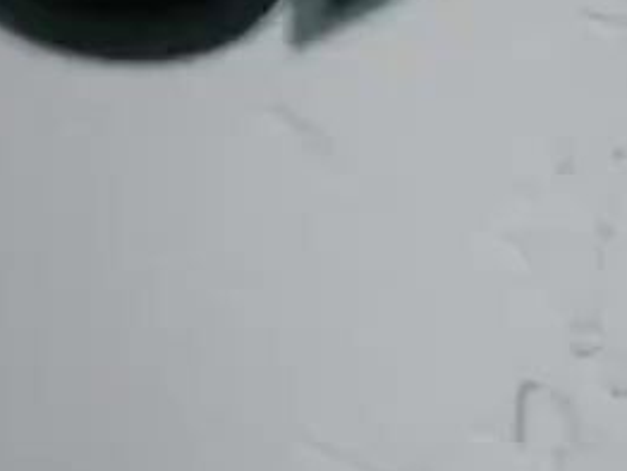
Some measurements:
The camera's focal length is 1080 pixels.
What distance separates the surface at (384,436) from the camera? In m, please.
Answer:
0.226m
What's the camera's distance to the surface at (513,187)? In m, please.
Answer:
0.213m
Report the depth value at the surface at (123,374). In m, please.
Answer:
0.237m
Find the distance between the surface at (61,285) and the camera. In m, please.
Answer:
0.238m
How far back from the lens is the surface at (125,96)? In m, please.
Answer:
0.230m
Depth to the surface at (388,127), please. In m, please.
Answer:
0.216m
